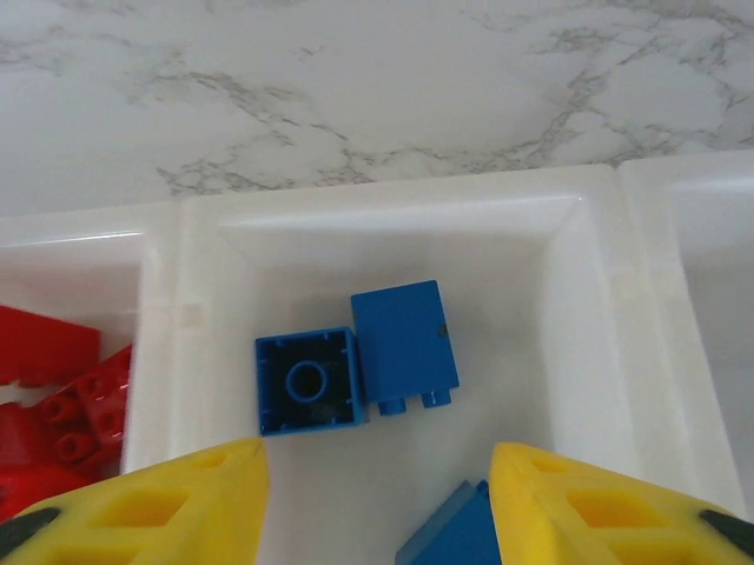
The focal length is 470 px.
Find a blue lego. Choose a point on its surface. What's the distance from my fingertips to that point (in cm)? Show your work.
Where the fingertips would meet: at (379, 465), depth ≈ 9.3 cm
Blue lego: at (402, 330), depth ≈ 16.1 cm
Ahead = object depth - fingertip depth = 16.1 - 9.3 = 6.8 cm
Right of the fingertips ≈ 0.8 cm
Down from the fingertips ≈ -2.1 cm
Straight-line distance = sqrt(ahead^2 + right^2 + down^2) = sqrt(6.8^2 + 0.8^2 + (-2.1)^2) = 7.2 cm
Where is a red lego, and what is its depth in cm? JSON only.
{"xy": [45, 350], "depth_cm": 17.2}
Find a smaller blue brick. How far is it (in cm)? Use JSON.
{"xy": [456, 536], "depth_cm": 14.2}
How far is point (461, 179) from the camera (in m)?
0.128
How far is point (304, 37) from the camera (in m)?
0.243
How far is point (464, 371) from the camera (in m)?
0.187
